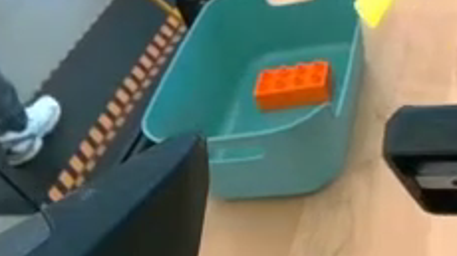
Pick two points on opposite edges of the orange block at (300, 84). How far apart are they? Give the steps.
Physical size ≈ 6.8 cm
Endpoints: (256, 91), (330, 80)
Size in pixels = √((330 - 256)² + (91 - 80)²) = 75 px
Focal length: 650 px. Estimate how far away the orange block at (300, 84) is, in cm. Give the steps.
Depth = focal length · physical size / size in pixels = 650 · 6.8 / 75 = 58.9 cm
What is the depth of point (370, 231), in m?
0.432
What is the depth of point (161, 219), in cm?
8.5
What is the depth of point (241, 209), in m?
0.483
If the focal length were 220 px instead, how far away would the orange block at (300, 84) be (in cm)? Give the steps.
Depth = focal length · physical size / size in pixels = 220 · 6.8 / 75 = 19.9 cm
